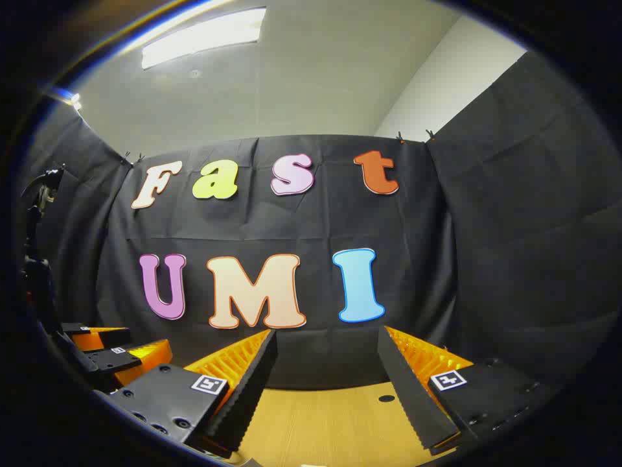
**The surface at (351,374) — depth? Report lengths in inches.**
23.6 inches

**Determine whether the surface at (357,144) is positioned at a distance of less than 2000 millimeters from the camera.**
yes

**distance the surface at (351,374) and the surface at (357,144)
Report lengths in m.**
1.224 meters

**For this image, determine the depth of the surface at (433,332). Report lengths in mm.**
675 millimeters

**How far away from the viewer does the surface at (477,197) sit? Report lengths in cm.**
67.9 centimeters

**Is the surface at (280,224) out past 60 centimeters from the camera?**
yes

